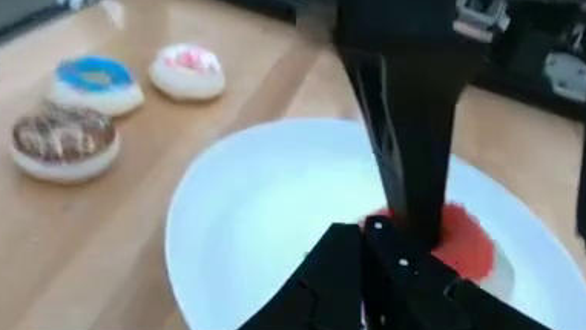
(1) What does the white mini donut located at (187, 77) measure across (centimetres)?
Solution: About 4.7 cm
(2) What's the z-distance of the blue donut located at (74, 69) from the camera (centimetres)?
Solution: About 28.1 cm
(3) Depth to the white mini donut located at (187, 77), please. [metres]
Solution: About 0.320 m
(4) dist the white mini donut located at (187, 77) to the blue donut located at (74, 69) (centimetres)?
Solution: About 6.8 cm
